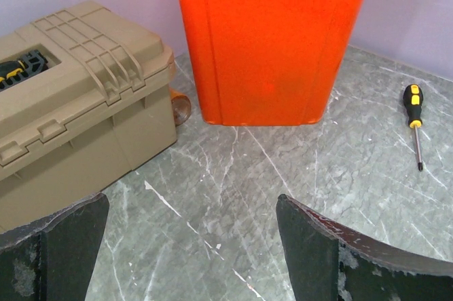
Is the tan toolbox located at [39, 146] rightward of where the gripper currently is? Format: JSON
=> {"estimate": false}
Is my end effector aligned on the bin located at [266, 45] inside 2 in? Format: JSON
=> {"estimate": false}
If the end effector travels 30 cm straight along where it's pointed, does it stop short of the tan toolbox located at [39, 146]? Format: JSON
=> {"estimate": false}
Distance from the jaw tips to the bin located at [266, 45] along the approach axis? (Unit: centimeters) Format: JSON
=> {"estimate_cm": 32.8}
